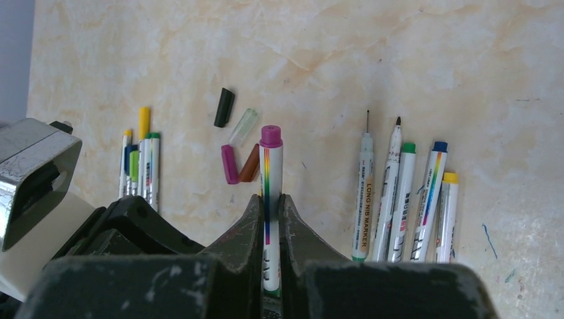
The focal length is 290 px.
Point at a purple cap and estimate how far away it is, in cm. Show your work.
Location: (228, 155)
Opposite edges: (225, 145), (233, 184)
Span in the image = √((233 − 225)² + (184 − 145)²) = 40 px
Physical span ≈ 4.2 cm
Distance from the camera = focal length × physical span / span in the image = 290 × 4.2 / 40 = 30.4 cm
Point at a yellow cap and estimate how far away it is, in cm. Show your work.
Location: (143, 111)
Opposite edges: (143, 138), (144, 107)
Span in the image = √((144 − 143)² + (138 − 107)²) = 31 px
Physical span ≈ 4.0 cm
Distance from the camera = focal length × physical span / span in the image = 290 × 4.0 / 31 = 37.4 cm
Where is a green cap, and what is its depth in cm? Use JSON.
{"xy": [408, 149], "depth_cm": 22.0}
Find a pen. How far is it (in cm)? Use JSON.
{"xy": [392, 163], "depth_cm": 22.4}
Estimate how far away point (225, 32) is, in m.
0.314
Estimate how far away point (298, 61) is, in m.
0.272
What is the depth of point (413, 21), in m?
0.225
